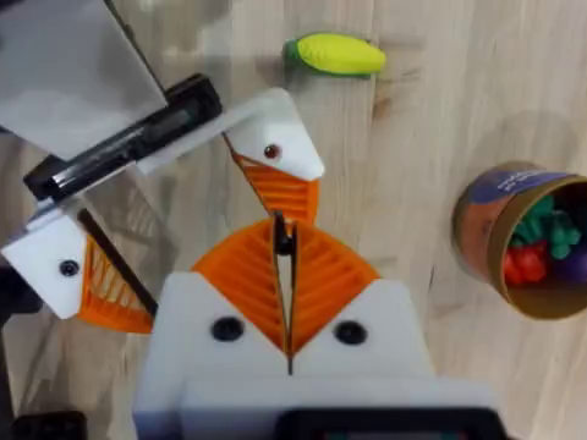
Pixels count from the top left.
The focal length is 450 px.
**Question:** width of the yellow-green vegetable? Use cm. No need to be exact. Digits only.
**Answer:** 4

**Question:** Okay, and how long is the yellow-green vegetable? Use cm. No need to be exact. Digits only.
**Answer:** 9

